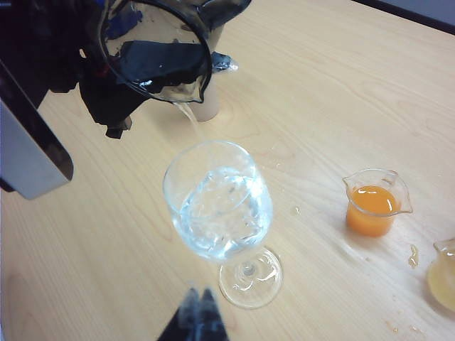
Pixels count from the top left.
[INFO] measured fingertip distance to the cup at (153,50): 14.3 centimeters
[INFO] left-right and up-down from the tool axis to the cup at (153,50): left by 3.8 centimeters and up by 4.3 centimeters
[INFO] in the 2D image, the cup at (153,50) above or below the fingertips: above
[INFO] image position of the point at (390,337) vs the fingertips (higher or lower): lower
